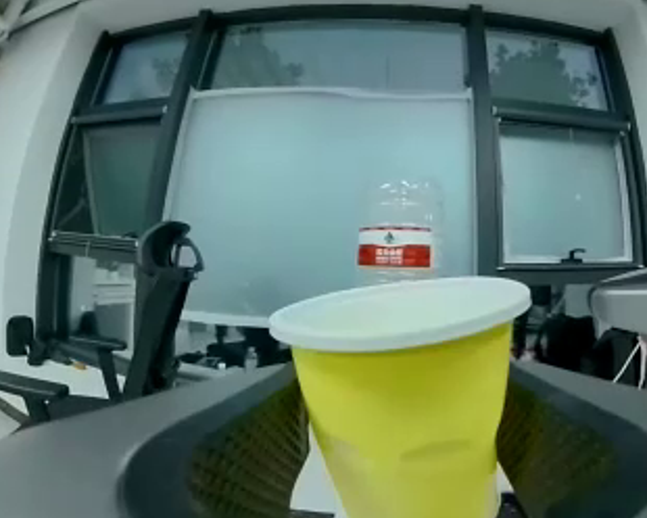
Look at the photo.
Q: How far is the spot at pixel [524, 212] to the yellow paper cup at [405, 410] in centimetres? Roughly is fine. Just the number.
A: 155
Q: How far back from the lens is the yellow paper cup at [405, 410] in centimetres? Roughly is fine. Just the number.
A: 7
Q: What's the camera's distance to the spot at pixel [416, 498] in centimetres? Roughly is fine. Just the number.
A: 8
Q: Who's closer to the camera, the spot at pixel [524, 212] or the spot at pixel [395, 182]?
A: spot at pixel [395, 182]
Q: What is the true 3D distance from the spot at pixel [395, 182] to the spot at pixel [261, 266] in centimetres? Roughly is fine. Just the number.
A: 93
Q: Is the spot at pixel [476, 245] more in the foreground than the spot at pixel [261, 266]? True or false?
A: true
Q: Distance from the spot at pixel [476, 245] to the spot at pixel [416, 498] in centimetres? Roughly is fine. Just the number.
A: 136
